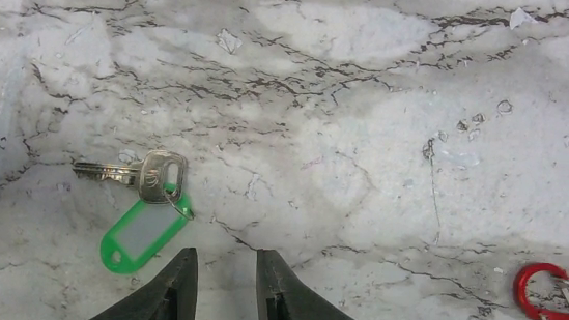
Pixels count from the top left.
If I put my fingers on the left side of the red carabiner, from the camera's view, are they between the red carabiner and the green tag located at (147, 226)? -> Yes.
If the red carabiner drifted to the right in the image and the green tag located at (147, 226) didn't move, would the two get closer horizontally? -> No.
Trimming the image from the bottom edge upward, which of the red carabiner or the green tag located at (147, 226) stays visible longer? -> The green tag.
